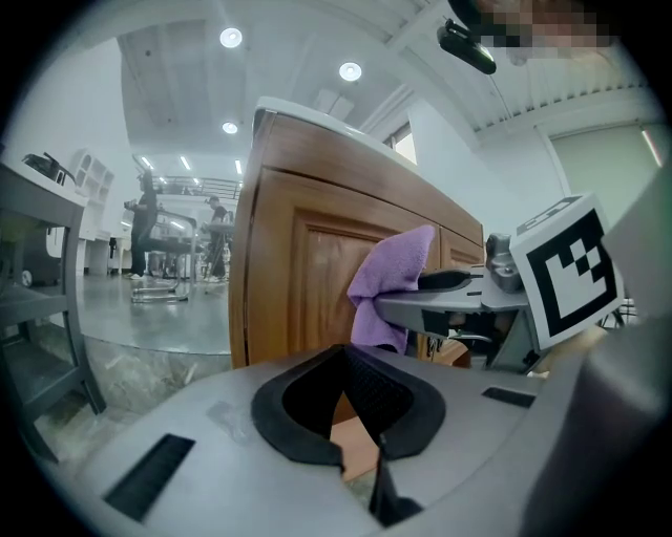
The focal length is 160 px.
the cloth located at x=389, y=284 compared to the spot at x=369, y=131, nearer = cloth located at x=389, y=284
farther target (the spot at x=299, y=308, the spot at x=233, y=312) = spot at x=299, y=308
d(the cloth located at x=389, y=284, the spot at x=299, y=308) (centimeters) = 8.6
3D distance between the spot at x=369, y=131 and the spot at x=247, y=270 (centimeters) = 534.3
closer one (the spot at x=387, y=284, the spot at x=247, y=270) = spot at x=247, y=270
